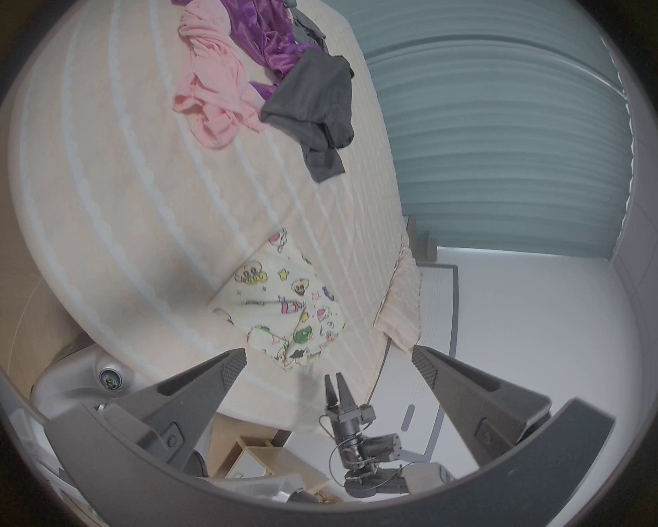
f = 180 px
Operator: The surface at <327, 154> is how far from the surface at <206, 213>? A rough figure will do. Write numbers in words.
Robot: Thirty-four centimetres
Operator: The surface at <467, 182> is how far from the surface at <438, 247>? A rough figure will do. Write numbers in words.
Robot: Seventy-two centimetres
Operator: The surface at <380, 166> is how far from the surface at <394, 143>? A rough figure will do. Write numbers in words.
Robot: Sixty-six centimetres
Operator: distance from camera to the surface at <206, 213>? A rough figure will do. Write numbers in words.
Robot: Twenty-two centimetres
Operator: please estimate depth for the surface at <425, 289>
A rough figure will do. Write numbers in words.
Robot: One hundred thirty-three centimetres
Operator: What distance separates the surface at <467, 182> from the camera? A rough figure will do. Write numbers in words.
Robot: One hundred thirteen centimetres
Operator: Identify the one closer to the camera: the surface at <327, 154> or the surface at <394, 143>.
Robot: The surface at <327, 154>
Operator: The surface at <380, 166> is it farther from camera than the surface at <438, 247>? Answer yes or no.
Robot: No
